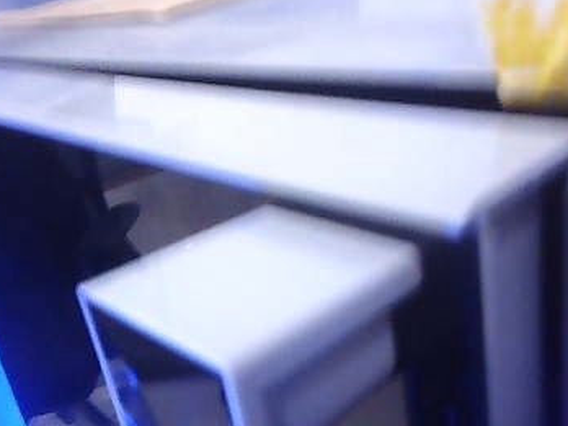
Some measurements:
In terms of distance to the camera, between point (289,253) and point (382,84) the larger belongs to point (382,84).
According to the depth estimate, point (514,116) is 0.128 m from the camera.
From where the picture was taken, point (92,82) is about 0.222 m away.
